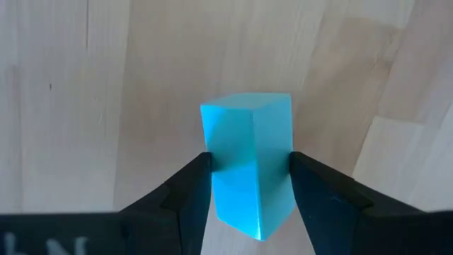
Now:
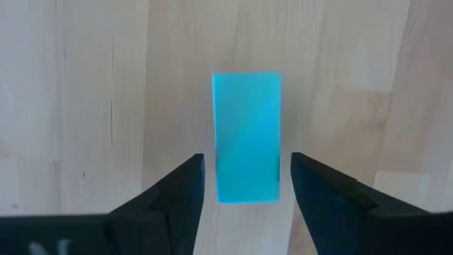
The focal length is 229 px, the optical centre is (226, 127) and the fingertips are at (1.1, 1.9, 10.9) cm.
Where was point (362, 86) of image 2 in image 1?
[375, 17]
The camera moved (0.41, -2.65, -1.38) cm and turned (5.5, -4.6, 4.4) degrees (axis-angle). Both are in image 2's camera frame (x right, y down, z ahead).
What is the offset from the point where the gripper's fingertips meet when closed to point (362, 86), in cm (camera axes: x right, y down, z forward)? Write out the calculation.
Match in image 1: (375, 17)
Lens distortion: small
Without the rotation = (375, 17) rotated by (-5.5, 4.6, -4.4) degrees = (387, 26)
Disparity in y = 26 - 86 = -60 px
Pixels from centre = 26 - 127 = -101 px
Depth = (focal length × move down - pixels from centre × move ahead) / disparity = (229 × (-2.65) - (-101) × (-1.38)) / (-60) = (-606.85 - 139.38) / (-60) = -746.23 / (-60) = 12.4 cm
Right of the camera = (x - centre x) × depth / focal length = (362 - 226) × 12.4 / 229 = 7.4 cm
Down from the camera = (y - centre y) × depth / focal length = (86 - 127) × 12.4 / 229 = -2.2 cm
Offset = (right, down, depth) - fingertips = (7.4, -2.2, 12.4) - (1.1, 1.9, 10.9) = (6.3, -4.1, 1.5) cm
Would the fingertips close on that exact spot? no
